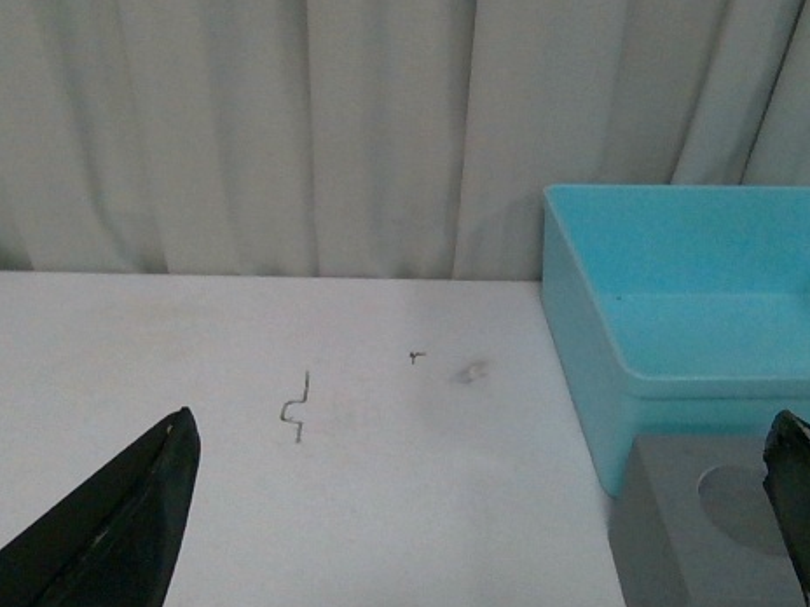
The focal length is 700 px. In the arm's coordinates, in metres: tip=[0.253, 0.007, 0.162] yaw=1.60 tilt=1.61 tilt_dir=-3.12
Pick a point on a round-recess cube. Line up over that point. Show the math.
Round-recess cube: at (718, 578)
Where the gripper would land: below the picture
Gap right in the picture: about 0.126 m
Gap up in the picture: about 0.109 m
Picture right, in the arm's axes = (cos(yaw), sin(yaw)) = (cos(1.60), sin(1.60)) = (-0.029, 1.000)
Picture up, in the arm's axes = (-sin(yaw), cos(yaw)) = (-1.000, -0.029)
Move = gap right * picture right + gap up * picture up = 0.126 * (-0.029, 1.000) + 0.109 * (-1.000, -0.029) = (-0.113, 0.123) m
Goal = tip + move = (0.253, 0.007) + (-0.113, 0.123) = (0.140, 0.130) m
Length of the move = sqrt((-0.113)^2 + 0.123^2) = 0.167 m
Lined up before moving (within 0.02 m)? 0.167 >= 0.02, so no
